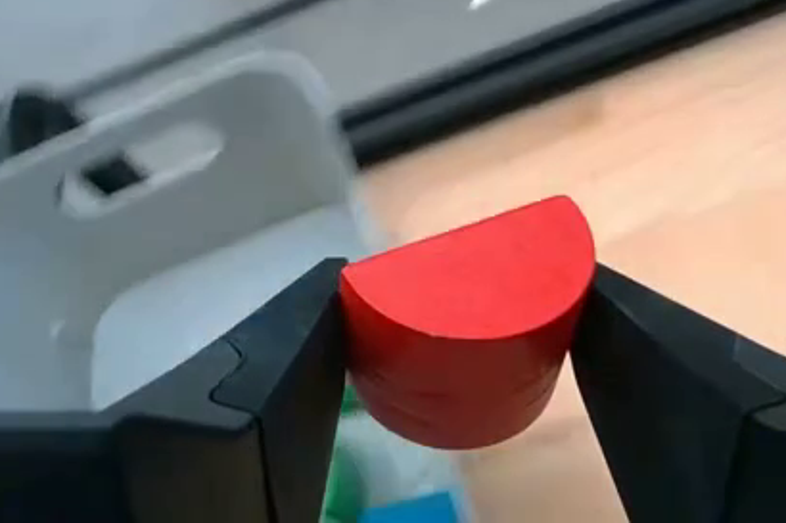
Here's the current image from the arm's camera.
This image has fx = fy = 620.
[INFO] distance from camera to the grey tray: 22.0 centimetres
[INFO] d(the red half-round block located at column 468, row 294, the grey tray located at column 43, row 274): 19.0 centimetres
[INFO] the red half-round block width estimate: 3.8 centimetres
